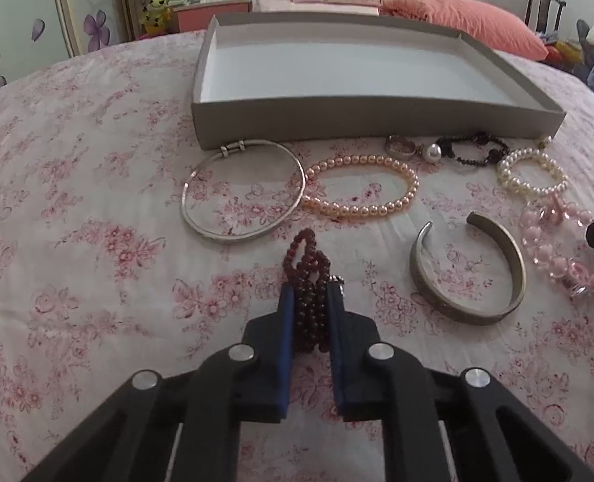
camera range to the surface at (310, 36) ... 30.4 centimetres.
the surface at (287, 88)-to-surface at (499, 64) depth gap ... 3.7 centimetres.
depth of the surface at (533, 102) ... 23.8 centimetres.
